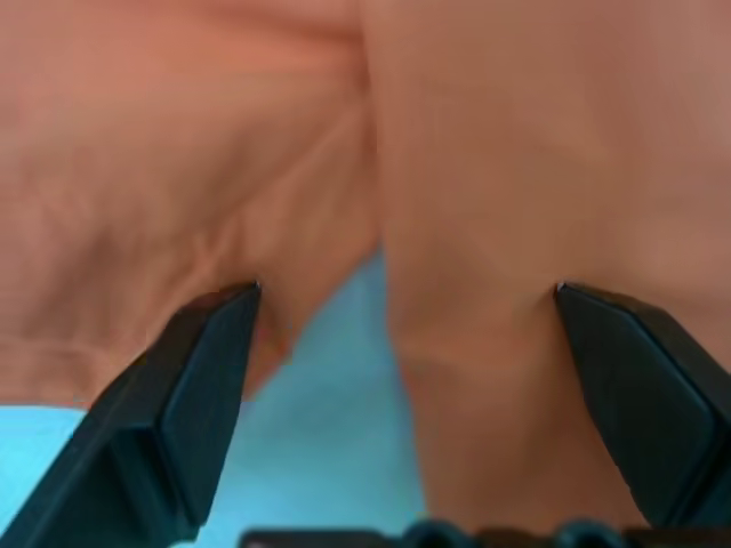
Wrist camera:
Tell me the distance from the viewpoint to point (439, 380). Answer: Maybe 3.9 inches.
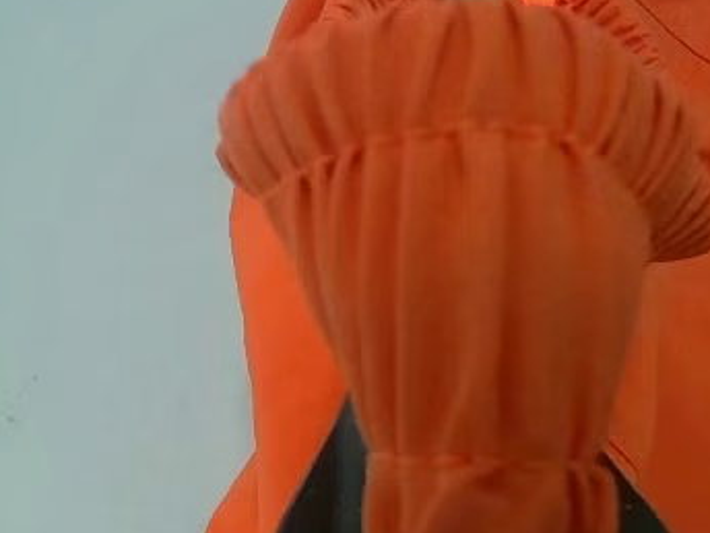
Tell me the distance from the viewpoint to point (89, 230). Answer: Maybe 13.2 inches.
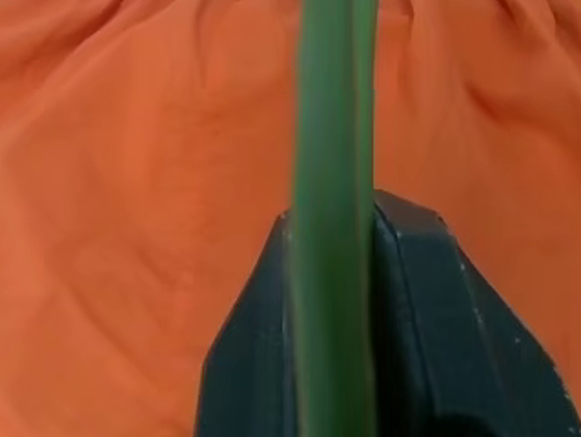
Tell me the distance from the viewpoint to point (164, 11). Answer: Maybe 8.9 inches.
